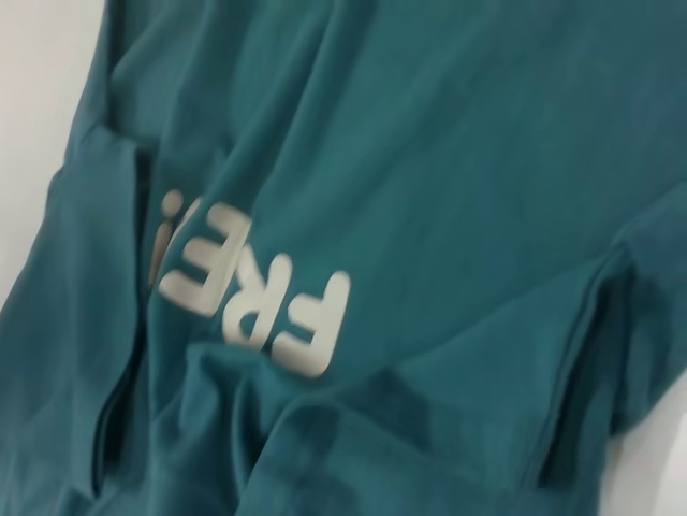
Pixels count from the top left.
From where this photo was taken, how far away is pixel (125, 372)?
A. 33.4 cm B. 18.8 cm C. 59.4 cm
A
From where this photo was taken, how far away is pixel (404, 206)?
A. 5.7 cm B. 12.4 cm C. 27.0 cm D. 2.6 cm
C
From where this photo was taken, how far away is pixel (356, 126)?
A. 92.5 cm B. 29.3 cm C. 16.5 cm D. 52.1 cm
B
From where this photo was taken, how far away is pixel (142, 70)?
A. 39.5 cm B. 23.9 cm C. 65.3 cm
A
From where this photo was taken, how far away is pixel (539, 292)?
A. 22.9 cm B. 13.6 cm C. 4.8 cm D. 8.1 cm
A
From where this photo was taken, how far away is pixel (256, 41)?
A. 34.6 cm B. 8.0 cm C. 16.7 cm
A
